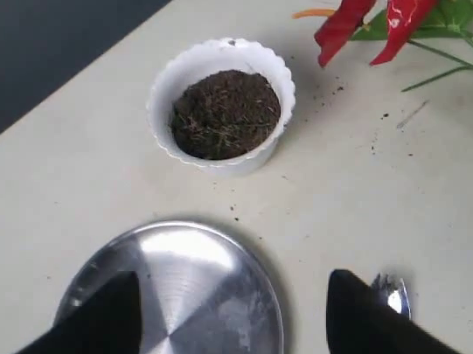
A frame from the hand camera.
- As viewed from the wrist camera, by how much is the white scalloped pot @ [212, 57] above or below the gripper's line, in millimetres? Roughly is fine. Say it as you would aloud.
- up by forty-six millimetres
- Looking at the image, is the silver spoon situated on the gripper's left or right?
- right
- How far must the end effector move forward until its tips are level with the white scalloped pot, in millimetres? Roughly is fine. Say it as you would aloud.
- three hundred three millimetres
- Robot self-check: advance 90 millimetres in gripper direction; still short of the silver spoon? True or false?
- true
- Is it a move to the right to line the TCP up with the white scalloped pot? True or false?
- false
